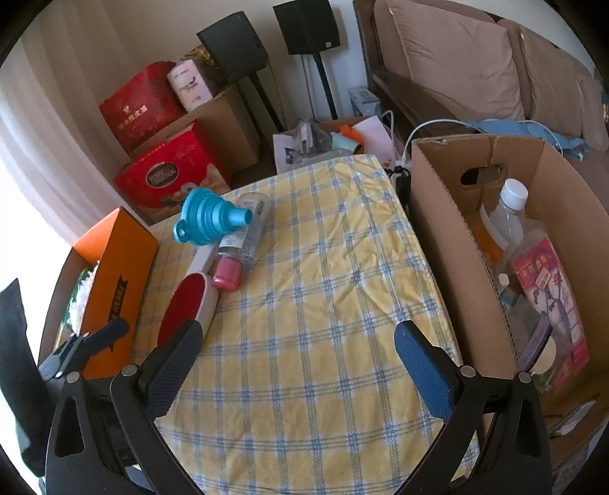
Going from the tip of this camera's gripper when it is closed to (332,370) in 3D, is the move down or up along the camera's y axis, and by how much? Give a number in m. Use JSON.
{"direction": "down", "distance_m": 0.060}

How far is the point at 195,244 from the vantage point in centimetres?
24.7

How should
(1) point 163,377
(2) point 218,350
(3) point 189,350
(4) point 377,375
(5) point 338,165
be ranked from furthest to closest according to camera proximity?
(5) point 338,165
(2) point 218,350
(4) point 377,375
(3) point 189,350
(1) point 163,377

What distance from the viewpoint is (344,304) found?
0.201 metres

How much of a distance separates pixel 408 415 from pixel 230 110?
29.23 inches

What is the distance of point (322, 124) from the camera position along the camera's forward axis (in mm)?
650

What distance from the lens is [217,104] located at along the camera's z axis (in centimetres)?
53.9

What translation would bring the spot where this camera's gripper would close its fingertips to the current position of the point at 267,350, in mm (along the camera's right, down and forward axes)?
(-30, 53, 68)

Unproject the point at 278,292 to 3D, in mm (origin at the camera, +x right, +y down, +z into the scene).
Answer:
(-21, 40, 229)

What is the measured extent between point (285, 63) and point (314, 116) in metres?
0.283

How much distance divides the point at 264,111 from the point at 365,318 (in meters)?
0.898

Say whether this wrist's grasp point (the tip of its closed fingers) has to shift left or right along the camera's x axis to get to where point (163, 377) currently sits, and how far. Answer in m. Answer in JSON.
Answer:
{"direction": "left", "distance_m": 0.049}

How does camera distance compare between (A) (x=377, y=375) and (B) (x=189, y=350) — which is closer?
(B) (x=189, y=350)

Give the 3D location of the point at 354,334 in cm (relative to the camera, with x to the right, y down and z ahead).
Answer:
(4.7, 6.9, 18.4)

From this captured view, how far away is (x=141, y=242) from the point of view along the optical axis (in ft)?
0.973

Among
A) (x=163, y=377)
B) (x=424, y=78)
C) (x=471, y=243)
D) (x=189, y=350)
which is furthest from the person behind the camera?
(x=424, y=78)

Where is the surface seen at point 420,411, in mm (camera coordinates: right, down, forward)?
(92, 121, 128)

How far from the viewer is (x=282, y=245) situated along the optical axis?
26.2cm

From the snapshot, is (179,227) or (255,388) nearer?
(255,388)

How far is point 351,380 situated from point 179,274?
0.817ft

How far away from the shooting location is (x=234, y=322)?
0.223m

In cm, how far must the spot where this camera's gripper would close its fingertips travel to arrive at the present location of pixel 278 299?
9.8

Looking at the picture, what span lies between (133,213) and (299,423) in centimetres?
67.6

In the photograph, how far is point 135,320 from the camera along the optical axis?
255 millimetres

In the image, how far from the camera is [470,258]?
0.454 feet

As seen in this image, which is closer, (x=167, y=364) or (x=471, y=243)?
(x=167, y=364)

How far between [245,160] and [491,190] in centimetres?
68.6
